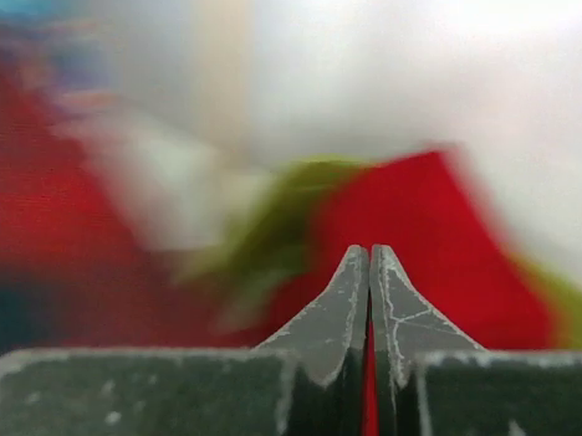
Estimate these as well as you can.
Say the depth of the surface at (332, 30).
A) 0.46 meters
B) 0.27 meters
-> A
is the camera less than 0.3 meters away from the surface at (465, 126)
A) Yes
B) No
-> B
What's the distance from my viewpoint to the surface at (499, 122)?
A) 0.06 meters
B) 0.12 meters
C) 0.23 meters
D) 0.45 meters
-> D
Which is the closer of the two, the surface at (265, 76) or the surface at (418, 183)?
A) the surface at (265, 76)
B) the surface at (418, 183)
-> B
I need to know which is nearer the camera, the surface at (535, 102) or the surface at (336, 72).
A) the surface at (535, 102)
B) the surface at (336, 72)
-> A
